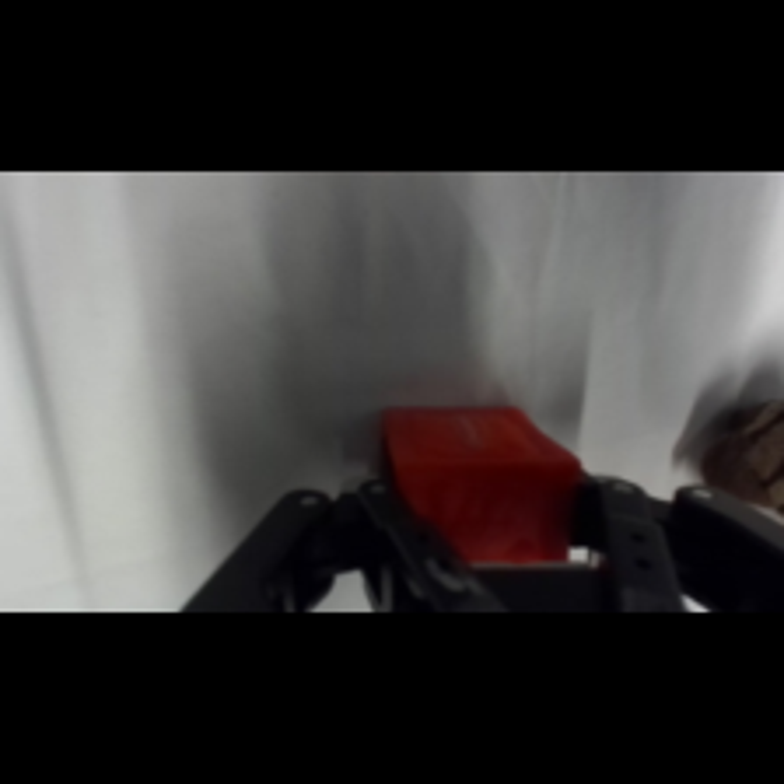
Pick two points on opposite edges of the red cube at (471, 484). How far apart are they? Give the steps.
Real size ~ 5.1 cm
Edge pixels: (397, 484), (575, 484)
Size in pixels = 575 - 397 = 178 px
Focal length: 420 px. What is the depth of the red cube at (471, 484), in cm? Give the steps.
Depth = focal length * real size / size in pixels = 420 * 5.1 / 178 = 12.0 cm
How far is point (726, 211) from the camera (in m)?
0.16
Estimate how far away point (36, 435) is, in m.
0.15
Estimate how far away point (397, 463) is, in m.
0.12
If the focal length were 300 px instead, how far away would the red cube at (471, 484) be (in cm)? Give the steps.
Depth = focal length * real size / size in pixels = 300 * 5.1 / 178 = 8.6 cm
